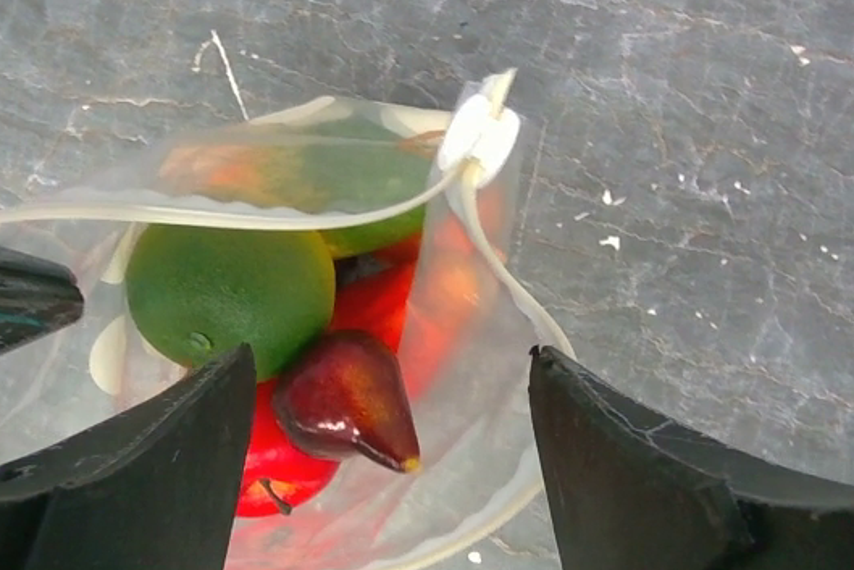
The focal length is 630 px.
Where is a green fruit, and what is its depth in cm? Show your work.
Position in the image: (210, 289)
Edge pixels: (128, 298), (332, 309)
Span in pixels = √((332 - 128)² + (309 - 298)²) = 204 px
Physical span ≈ 7.1 cm
Distance = focal length · physical span / span in pixels = 630 · 7.1 / 204 = 21.9 cm
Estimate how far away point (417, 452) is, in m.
0.213
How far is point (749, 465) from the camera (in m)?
0.080
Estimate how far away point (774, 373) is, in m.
0.357
